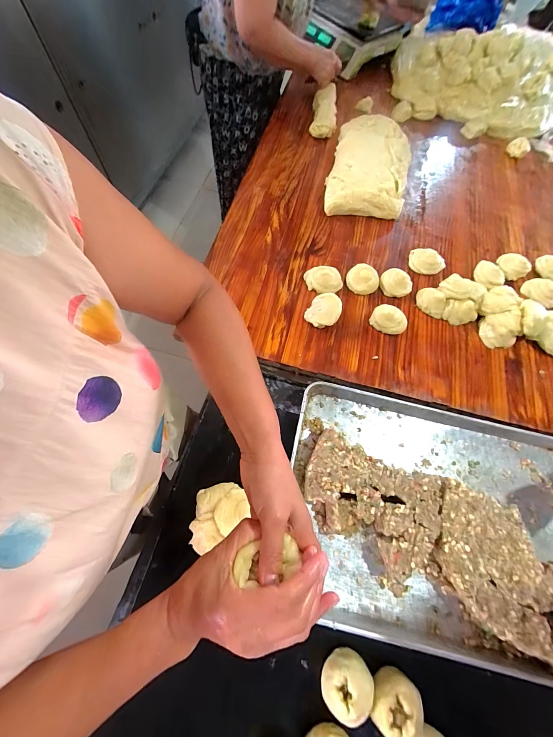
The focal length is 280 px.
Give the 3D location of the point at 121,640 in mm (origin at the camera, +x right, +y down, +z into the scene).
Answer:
(-135, 238, 245)

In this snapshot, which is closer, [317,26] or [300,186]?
[300,186]

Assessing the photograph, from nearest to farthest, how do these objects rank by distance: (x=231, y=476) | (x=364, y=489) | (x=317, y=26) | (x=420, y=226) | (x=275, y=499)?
(x=275, y=499), (x=364, y=489), (x=231, y=476), (x=420, y=226), (x=317, y=26)

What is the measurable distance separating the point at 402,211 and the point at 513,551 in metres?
0.842

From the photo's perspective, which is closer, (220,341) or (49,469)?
(49,469)

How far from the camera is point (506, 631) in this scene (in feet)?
1.471

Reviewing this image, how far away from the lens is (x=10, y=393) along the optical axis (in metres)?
0.162

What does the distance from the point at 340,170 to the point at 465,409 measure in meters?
0.733

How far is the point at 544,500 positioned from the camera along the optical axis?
57.5cm

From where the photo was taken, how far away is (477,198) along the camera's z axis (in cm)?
88.9

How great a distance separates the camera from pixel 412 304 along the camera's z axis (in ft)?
2.305

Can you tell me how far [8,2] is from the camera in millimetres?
848

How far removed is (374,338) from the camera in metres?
0.662

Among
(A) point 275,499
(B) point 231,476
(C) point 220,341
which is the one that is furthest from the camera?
(B) point 231,476

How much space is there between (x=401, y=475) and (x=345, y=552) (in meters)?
0.179

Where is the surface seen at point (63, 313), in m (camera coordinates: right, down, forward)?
(-0.140, -0.036, 0.184)

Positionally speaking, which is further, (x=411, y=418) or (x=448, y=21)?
(x=448, y=21)

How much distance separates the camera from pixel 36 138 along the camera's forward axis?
159 millimetres

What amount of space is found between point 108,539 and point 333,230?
82.4 centimetres

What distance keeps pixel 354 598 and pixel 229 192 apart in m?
1.492

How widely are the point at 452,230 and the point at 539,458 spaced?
64.1cm

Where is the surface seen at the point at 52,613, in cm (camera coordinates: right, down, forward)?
(-16.3, 17.8, 20.4)

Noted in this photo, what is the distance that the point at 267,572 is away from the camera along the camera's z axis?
240 mm
